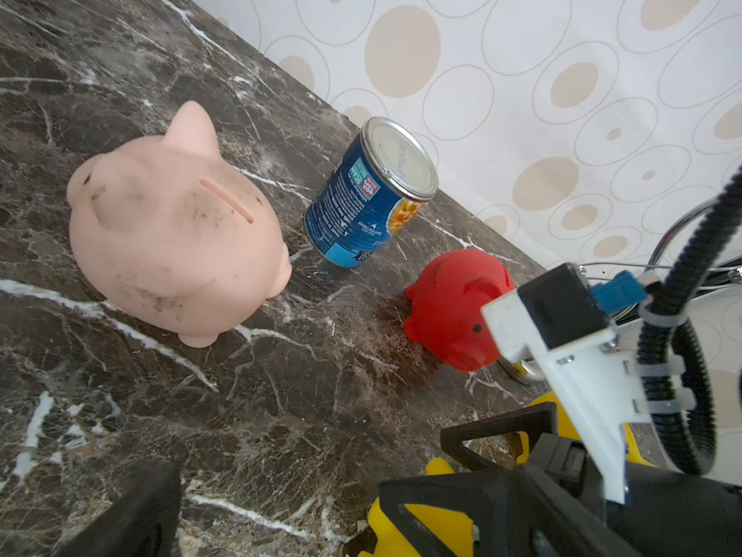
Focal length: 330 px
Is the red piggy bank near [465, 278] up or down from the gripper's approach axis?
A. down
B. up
A
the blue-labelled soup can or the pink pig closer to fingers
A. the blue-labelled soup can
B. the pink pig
B
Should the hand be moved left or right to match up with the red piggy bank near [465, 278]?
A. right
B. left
A
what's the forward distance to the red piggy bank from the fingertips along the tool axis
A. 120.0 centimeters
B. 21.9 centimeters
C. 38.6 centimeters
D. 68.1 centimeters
B
